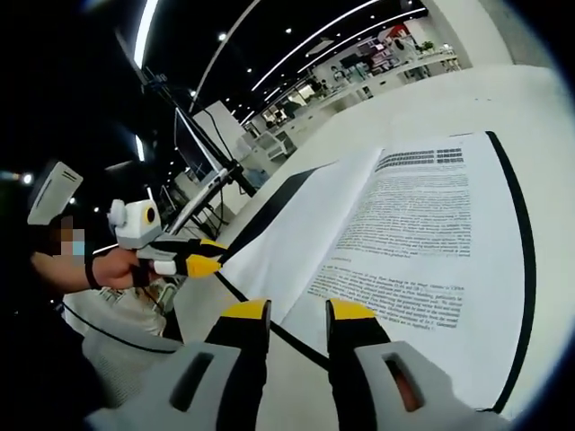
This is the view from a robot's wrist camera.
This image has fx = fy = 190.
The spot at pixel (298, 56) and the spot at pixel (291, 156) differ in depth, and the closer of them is the spot at pixel (291, 156).
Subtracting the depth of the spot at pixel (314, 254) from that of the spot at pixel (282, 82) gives four hundred thirty-eight centimetres.
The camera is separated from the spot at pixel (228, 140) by four hundred one centimetres.
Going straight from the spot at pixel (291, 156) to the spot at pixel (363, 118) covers thirty-two centimetres.
